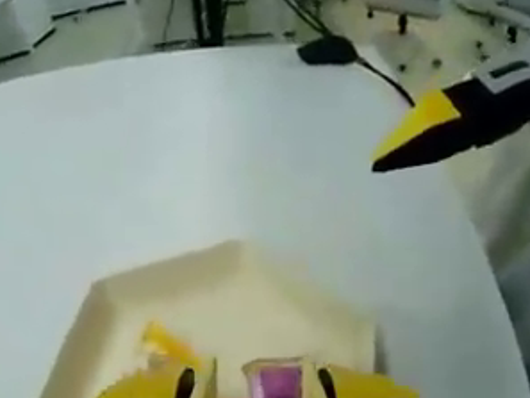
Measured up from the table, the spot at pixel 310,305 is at 2.0 cm.
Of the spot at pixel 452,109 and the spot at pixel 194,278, the spot at pixel 452,109 is higher.
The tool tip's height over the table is 11.9 cm.
